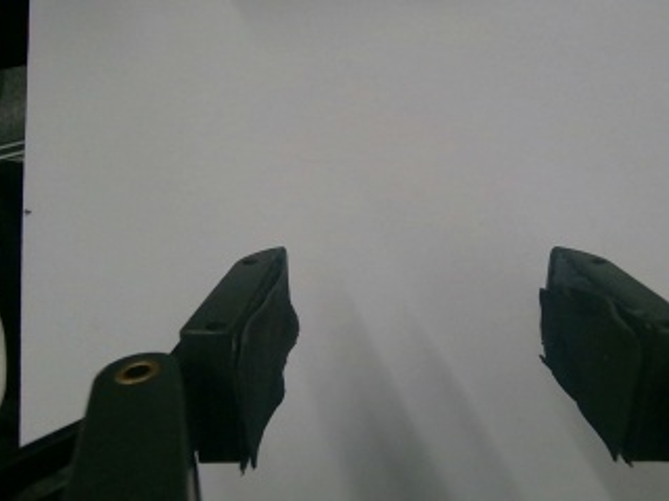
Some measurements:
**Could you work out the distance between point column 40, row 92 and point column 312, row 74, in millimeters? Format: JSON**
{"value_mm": 132}

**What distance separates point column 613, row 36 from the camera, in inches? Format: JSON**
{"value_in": 8.7}

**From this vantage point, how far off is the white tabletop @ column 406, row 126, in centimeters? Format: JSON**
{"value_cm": 19.4}

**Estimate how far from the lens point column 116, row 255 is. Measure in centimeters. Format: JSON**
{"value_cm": 17.1}

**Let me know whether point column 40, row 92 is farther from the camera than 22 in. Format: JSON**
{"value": false}

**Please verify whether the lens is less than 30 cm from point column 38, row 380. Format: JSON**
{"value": true}

